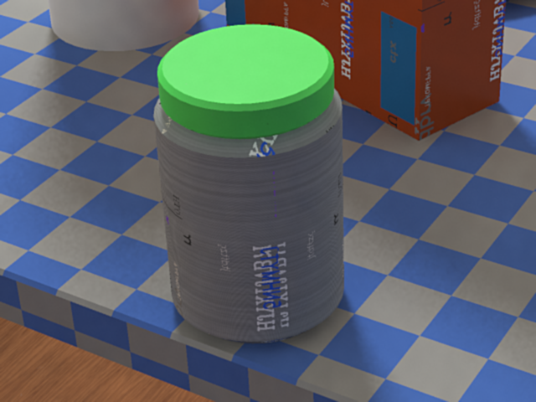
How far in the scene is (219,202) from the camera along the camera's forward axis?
0.512 m

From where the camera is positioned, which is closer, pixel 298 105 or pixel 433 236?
pixel 298 105

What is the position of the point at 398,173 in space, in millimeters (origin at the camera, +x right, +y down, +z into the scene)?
(63, -13, 658)

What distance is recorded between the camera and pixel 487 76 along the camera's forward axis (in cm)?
69.5

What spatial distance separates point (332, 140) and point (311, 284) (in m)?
0.062

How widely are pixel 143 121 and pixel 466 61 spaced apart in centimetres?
16.9

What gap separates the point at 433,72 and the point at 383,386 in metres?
0.193

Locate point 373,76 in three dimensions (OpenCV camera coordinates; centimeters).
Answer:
(5.4, -6.3, 69.0)

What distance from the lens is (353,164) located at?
2.186ft

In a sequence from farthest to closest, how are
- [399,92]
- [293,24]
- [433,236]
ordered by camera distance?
1. [293,24]
2. [399,92]
3. [433,236]

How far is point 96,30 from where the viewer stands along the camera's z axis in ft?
2.527

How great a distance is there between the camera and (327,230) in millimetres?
536

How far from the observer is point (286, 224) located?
1.703 feet

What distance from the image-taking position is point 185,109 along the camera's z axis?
501 mm

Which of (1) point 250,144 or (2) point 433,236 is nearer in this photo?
(1) point 250,144

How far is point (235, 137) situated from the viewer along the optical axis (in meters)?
0.499

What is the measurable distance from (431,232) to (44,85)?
0.248 meters
